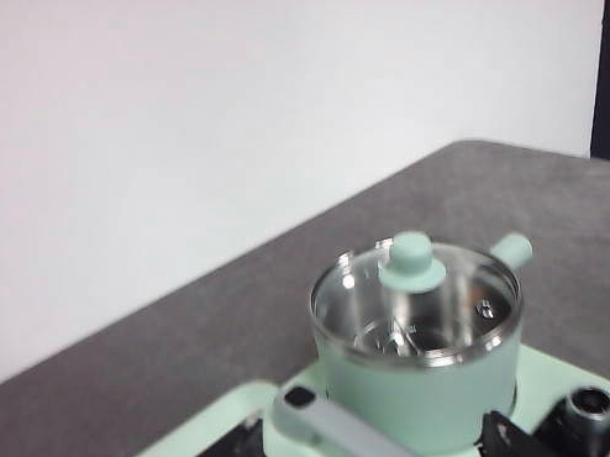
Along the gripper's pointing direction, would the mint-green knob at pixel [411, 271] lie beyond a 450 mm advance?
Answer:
no
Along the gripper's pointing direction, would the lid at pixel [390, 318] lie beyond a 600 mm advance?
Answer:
no
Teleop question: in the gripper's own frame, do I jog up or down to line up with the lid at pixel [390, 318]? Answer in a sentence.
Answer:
In the tool frame, pointing straight at the lid at pixel [390, 318] requires the gripper to move down.
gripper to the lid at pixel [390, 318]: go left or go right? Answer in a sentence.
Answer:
To center on the lid at pixel [390, 318], the arm must translate right.
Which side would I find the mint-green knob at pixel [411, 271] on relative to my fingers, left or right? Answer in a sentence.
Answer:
Compared with the jaws, the mint-green knob at pixel [411, 271] is off to the right.
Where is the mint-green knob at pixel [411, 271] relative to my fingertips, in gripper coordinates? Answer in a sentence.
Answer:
Using the gripper's own axes, the move from the fingertips to the mint-green knob at pixel [411, 271] is 26 mm right, 49 mm down and 269 mm forward.
